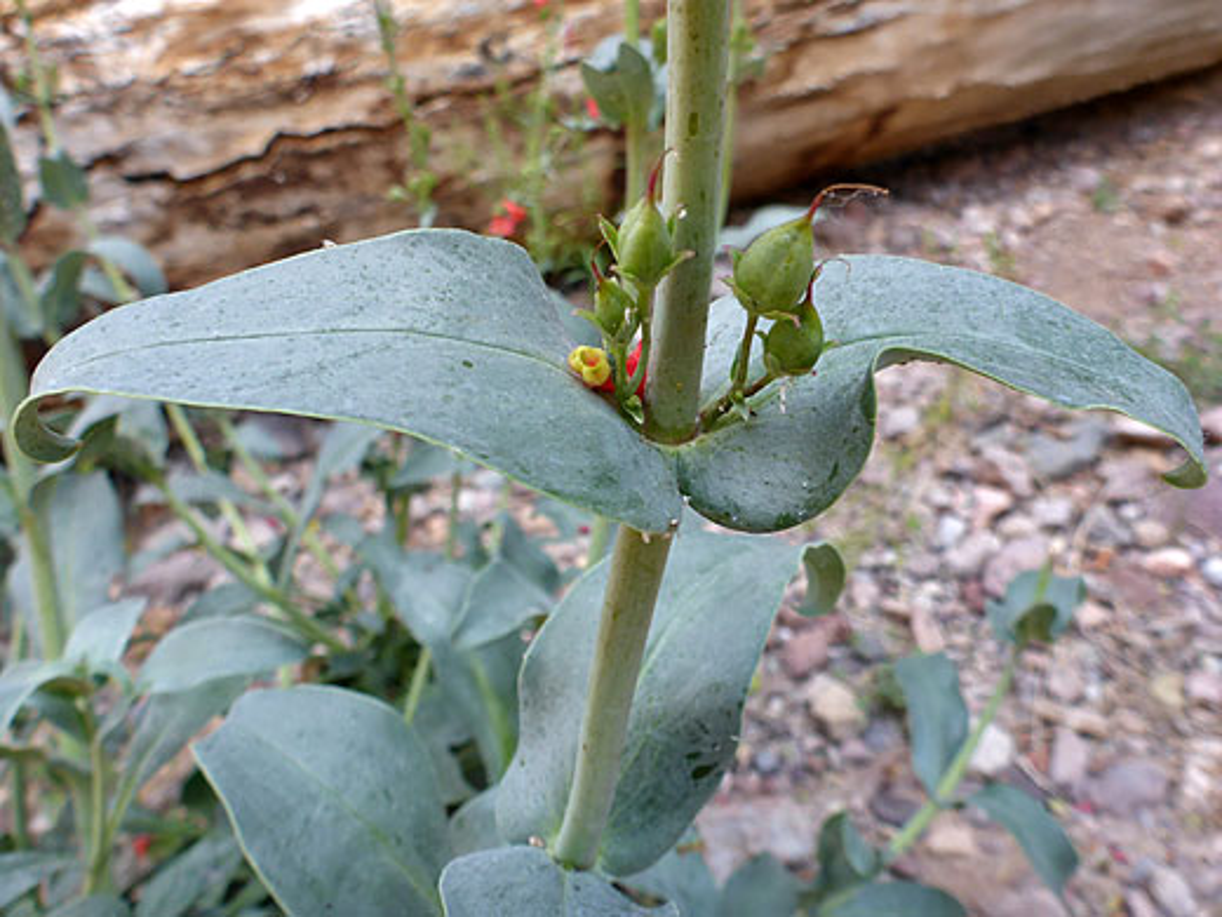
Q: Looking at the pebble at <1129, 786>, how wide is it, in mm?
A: 15mm
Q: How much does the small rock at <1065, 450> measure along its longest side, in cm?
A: 2.8cm
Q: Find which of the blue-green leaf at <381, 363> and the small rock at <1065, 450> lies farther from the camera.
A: the small rock
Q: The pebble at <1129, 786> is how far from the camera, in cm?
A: 34.0cm
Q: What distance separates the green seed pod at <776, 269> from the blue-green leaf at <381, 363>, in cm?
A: 4.7cm
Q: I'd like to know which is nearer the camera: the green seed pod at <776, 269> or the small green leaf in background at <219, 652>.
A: the green seed pod
